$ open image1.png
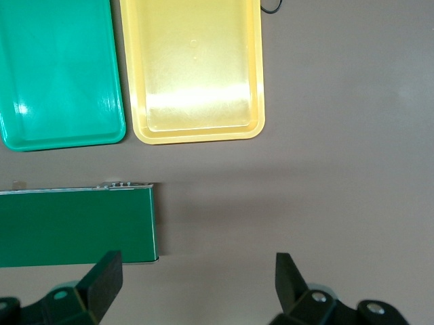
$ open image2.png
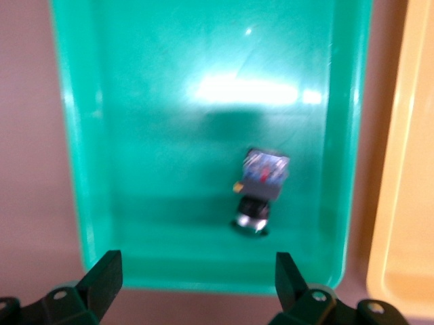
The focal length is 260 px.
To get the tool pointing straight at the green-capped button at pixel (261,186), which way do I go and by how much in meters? 0.048 metres right, 0.033 metres up.
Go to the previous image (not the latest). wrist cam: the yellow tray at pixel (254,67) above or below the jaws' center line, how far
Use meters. 0.207 metres up.
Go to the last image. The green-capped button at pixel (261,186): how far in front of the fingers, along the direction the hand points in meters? 0.066 metres.
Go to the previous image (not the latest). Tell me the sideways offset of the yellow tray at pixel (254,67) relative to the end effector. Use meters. 0.086 metres right.
